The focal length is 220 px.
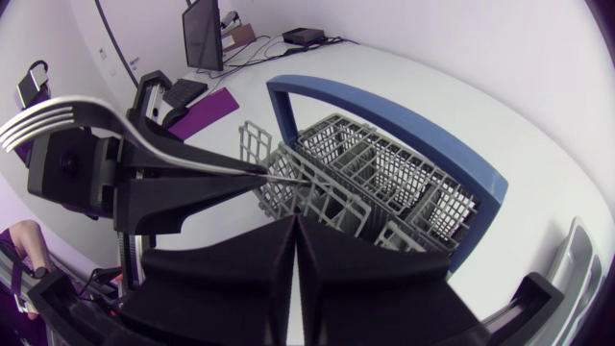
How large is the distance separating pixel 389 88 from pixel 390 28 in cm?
30.7

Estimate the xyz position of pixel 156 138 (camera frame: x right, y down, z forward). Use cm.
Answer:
(-7.9, -1.3, 10.2)

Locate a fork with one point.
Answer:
(139, 144)

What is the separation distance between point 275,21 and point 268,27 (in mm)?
189

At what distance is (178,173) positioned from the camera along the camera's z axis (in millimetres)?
108

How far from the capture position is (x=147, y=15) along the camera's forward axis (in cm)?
158.0

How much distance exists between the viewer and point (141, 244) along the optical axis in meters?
0.106

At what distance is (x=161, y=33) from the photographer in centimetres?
179.3

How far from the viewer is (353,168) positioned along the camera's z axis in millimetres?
210

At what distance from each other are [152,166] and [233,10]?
2729mm

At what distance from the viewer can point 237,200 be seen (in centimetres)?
38.3

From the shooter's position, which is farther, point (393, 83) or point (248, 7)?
point (248, 7)

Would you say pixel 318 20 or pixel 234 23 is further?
pixel 234 23

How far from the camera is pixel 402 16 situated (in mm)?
536

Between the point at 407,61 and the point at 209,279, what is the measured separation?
2.550 ft

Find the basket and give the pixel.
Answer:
(385,183)

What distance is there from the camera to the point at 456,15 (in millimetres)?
365

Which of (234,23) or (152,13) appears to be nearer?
(234,23)

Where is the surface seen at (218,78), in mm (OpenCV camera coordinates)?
(-376, -393, 926)
